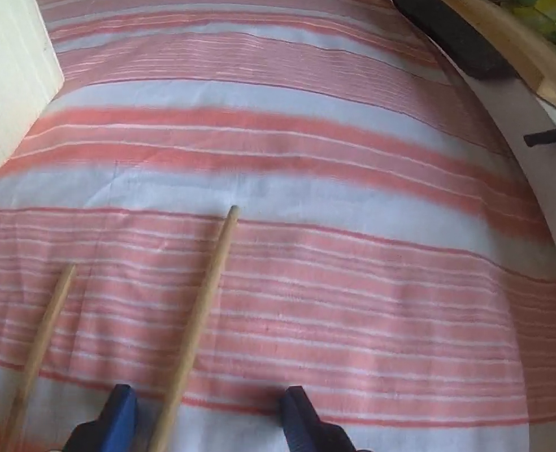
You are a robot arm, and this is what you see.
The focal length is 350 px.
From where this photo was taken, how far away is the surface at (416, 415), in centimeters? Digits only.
11.4
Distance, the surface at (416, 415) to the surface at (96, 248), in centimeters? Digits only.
15.2
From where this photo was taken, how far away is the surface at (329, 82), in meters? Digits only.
0.230
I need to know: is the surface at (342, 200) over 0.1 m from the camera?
Yes.
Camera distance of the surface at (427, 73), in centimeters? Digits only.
27.7
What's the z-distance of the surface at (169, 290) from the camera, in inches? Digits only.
5.1
